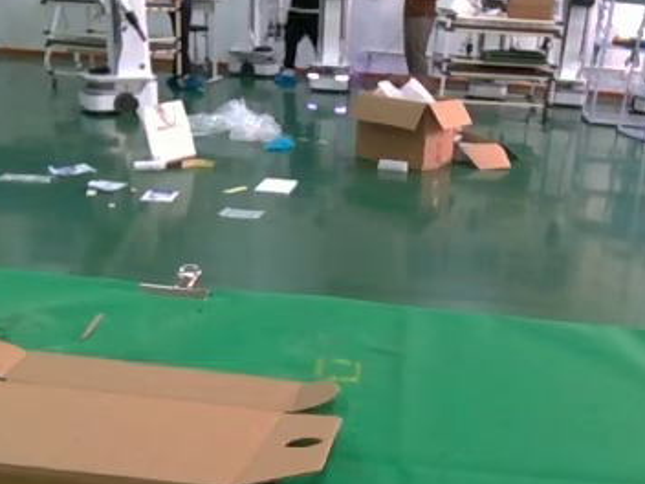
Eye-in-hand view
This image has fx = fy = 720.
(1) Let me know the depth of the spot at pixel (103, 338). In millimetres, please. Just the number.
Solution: 673
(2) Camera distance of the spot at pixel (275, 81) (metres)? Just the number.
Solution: 6.214
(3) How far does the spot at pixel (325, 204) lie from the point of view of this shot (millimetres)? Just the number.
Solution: 3608
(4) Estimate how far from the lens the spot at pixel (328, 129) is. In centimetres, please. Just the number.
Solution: 498.4
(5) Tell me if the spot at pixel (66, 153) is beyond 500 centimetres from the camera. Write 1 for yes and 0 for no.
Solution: 0
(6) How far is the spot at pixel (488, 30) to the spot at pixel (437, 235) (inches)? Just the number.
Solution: 109.7
